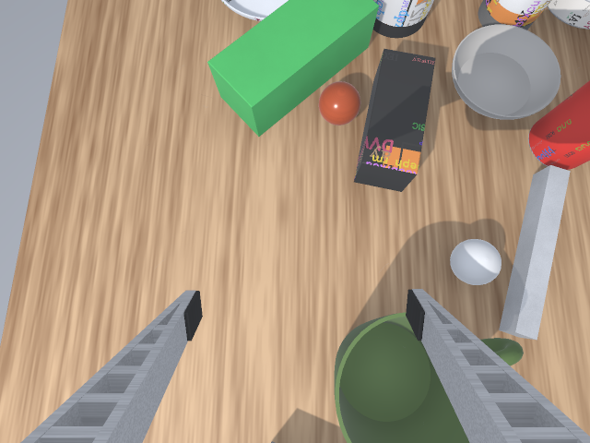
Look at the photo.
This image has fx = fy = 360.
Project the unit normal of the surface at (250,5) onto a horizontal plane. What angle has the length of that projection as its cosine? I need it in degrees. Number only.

89

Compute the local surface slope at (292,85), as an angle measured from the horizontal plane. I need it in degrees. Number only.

90

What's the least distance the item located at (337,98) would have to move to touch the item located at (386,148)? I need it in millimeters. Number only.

8

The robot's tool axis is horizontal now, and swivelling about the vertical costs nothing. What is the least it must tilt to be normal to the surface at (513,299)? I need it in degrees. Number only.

0

